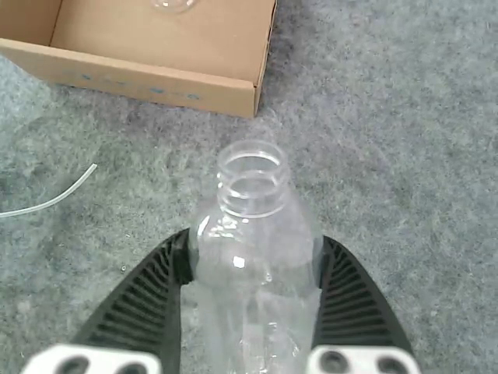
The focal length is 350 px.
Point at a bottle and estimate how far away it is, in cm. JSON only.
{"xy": [243, 262], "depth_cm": 13.0}
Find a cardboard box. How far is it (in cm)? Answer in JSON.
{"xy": [199, 58], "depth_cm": 26.1}
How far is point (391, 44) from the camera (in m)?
0.266
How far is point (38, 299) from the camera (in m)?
0.233
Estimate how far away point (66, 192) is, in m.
0.243
